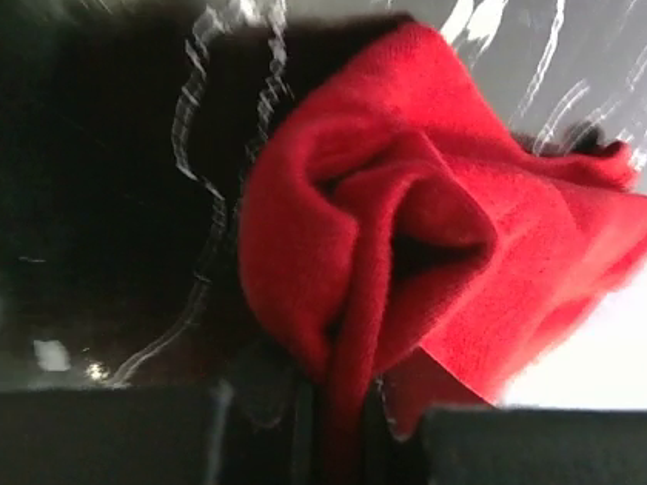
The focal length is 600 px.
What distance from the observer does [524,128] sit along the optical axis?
0.564 feet

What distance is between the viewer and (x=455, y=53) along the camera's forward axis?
127mm

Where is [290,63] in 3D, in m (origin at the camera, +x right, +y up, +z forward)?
(-0.005, 0.030, 0.100)

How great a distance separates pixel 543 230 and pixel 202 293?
9.5 cm

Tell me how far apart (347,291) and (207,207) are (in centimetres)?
3.5

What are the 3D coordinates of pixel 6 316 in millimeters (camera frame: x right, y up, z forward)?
(-51, -12, 99)

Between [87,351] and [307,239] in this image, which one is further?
[87,351]

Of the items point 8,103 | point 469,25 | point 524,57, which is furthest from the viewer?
point 524,57

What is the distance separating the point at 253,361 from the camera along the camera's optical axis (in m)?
0.093

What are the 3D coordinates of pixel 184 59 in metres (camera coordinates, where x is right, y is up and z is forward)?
(-0.020, 0.027, 0.087)

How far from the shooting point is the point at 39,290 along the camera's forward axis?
0.099 metres

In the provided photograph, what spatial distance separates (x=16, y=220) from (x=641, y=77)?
20.4 cm

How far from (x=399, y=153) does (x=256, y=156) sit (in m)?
0.026

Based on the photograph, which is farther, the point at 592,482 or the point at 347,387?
the point at 347,387

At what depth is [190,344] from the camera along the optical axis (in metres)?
0.137

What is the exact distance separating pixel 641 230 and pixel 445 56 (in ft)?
0.514

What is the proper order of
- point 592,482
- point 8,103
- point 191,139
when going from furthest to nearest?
point 191,139 > point 8,103 > point 592,482

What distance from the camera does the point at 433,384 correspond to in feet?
0.273

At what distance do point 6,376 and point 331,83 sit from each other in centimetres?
7.6

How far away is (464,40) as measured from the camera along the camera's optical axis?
0.412 ft

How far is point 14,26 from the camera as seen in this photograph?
0.070m

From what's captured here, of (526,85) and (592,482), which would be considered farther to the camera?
(526,85)

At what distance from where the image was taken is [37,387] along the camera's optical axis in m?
0.115
